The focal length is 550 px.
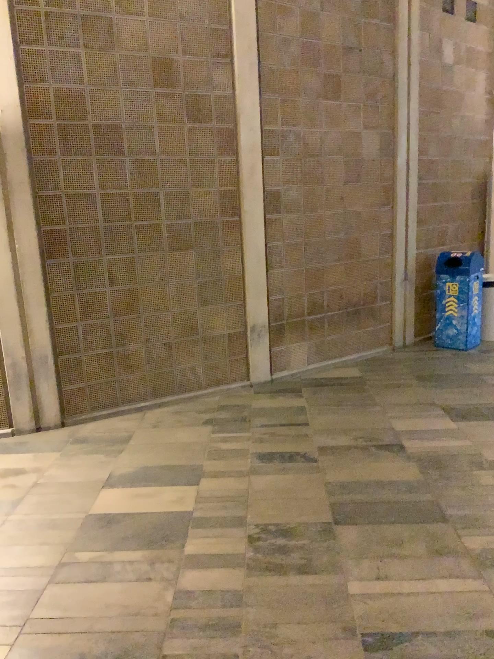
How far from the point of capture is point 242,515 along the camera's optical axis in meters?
2.99

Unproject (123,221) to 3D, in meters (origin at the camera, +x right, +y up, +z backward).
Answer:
(-0.98, 0.81, -4.38)

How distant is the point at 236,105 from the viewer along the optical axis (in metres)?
4.64

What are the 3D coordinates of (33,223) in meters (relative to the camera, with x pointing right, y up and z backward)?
(-1.56, 0.72, -4.02)

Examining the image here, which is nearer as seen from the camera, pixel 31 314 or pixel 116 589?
pixel 116 589

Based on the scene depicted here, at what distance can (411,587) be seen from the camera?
92.4 inches

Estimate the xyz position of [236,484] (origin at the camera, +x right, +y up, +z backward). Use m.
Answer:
(-0.06, -0.99, -3.33)

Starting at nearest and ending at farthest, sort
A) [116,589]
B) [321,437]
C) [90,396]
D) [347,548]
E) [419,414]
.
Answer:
[116,589], [347,548], [321,437], [419,414], [90,396]

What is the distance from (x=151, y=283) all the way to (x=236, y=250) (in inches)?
32.9

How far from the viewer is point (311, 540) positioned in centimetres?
272

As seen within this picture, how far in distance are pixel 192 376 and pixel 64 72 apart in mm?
2624

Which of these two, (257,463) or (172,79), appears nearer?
(257,463)

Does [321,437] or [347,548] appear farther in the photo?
[321,437]

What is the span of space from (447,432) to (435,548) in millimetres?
1397

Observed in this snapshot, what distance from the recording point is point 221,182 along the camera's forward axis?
470cm

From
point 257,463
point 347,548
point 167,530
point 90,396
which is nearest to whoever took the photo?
point 347,548

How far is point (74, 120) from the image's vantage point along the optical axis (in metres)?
4.08

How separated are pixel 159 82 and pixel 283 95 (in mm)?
1144

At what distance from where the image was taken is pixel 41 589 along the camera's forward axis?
8.07 feet

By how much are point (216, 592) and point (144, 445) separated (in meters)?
1.69

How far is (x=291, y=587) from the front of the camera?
94.3 inches

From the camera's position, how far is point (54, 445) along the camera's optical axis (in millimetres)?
4008

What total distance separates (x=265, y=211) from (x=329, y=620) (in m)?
3.53
